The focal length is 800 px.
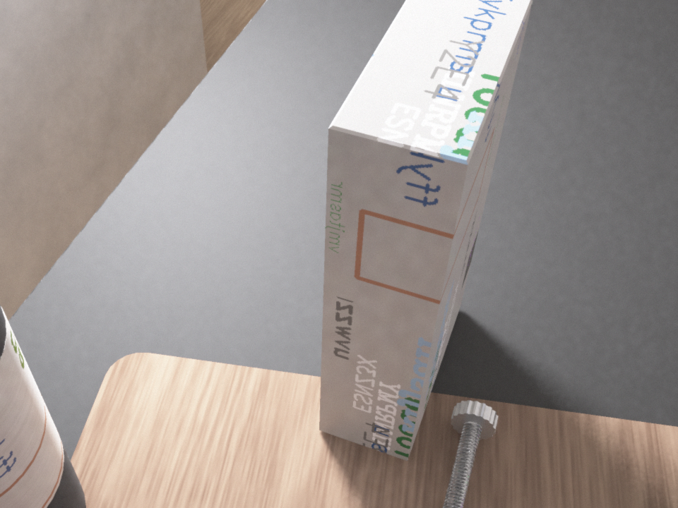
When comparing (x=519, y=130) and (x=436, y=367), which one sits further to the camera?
(x=519, y=130)

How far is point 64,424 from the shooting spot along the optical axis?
34.3cm

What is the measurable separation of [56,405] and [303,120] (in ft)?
0.749

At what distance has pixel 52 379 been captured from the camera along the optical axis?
35.8 cm

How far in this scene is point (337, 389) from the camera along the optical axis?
31.3 cm

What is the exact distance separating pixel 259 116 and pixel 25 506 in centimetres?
28.9

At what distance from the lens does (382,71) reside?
23.8 centimetres

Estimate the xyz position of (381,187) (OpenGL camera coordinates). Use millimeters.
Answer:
(12, 19, -229)

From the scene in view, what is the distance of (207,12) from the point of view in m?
1.921

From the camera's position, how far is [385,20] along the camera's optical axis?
56.8 centimetres

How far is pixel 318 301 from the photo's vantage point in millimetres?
393

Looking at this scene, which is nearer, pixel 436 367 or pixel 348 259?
pixel 348 259

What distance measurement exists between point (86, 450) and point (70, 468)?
3.5 centimetres

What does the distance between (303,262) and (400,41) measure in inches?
7.11

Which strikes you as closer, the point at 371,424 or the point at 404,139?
the point at 404,139

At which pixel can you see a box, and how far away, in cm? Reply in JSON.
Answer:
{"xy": [409, 209], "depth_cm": 23.1}

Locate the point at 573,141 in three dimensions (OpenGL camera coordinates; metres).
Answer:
(0.142, 0.069, -0.484)

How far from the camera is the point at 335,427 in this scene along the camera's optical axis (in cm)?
33.6
